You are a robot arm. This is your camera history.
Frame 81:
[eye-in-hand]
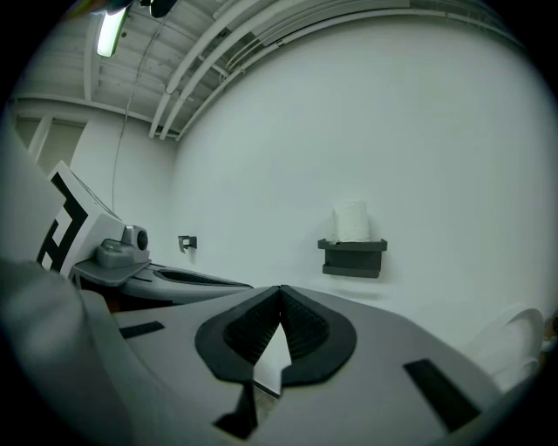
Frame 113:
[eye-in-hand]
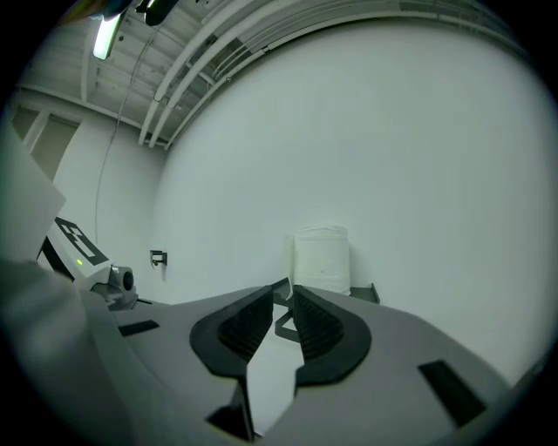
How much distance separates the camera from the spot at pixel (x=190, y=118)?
Estimated at 114.4 centimetres.
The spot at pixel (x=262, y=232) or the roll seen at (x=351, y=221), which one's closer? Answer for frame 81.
The closer one is the roll seen at (x=351, y=221).
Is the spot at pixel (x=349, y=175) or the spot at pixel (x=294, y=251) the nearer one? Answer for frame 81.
It's the spot at pixel (x=349, y=175).
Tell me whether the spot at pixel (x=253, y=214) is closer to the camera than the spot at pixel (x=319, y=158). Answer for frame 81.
Nope
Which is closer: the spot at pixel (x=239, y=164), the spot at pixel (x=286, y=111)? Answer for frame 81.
The spot at pixel (x=286, y=111) is closer to the camera.
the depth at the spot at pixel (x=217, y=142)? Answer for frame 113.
59.3 centimetres or so.
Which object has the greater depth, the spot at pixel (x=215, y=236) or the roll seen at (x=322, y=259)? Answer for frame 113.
The spot at pixel (x=215, y=236) is the more distant one.
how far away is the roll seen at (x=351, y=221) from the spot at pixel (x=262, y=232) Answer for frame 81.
Somewhere around 37.0 centimetres.
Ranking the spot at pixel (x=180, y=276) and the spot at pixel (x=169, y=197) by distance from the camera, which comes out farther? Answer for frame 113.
The more distant is the spot at pixel (x=169, y=197).
